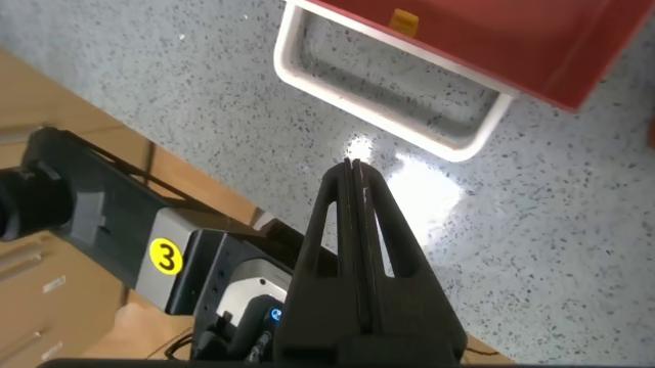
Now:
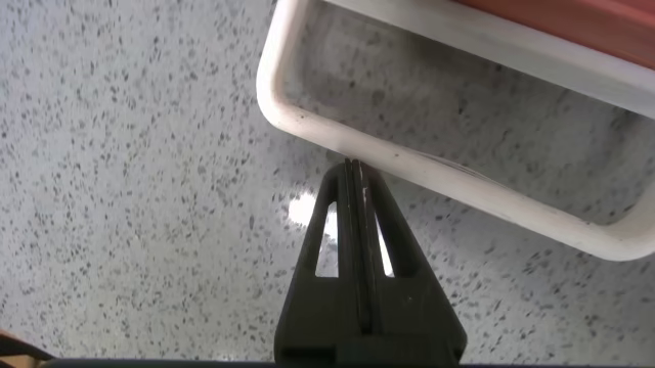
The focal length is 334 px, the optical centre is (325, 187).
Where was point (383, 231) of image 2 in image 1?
on the gripper
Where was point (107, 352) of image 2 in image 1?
[201, 145]
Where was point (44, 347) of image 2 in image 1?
[161, 143]
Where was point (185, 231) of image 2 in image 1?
[259, 44]
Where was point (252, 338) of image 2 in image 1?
[300, 129]
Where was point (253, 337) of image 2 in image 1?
[300, 128]
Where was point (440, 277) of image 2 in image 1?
[439, 70]
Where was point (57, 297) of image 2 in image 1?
[171, 104]
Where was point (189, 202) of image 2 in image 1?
[263, 20]
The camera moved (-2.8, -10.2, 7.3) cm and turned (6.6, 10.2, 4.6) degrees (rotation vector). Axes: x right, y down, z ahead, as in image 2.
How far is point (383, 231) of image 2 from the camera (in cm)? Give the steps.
In image 1: it moves with the camera, so can't triangulate
Depth by eye ≈ 9.4 cm
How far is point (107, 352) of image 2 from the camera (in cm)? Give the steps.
In image 1: (201, 145)
Lens distortion: small
Corrected for the turn = (201, 145) rotated by (-6.6, -10.2, -4.6) degrees = (127, 195)
Parallax in y = 195 - 352 = -157 px
Pixels from centre = 195 - 187 = 8 px
Depth = (focal length · move down - pixels from centre · move ahead) / parallax = (334 · (-10.2) - 8 · 7.3) / (-157) = (-3406.8 - 58.4) / (-157) = -3465.2 / (-157) = 22.1 cm
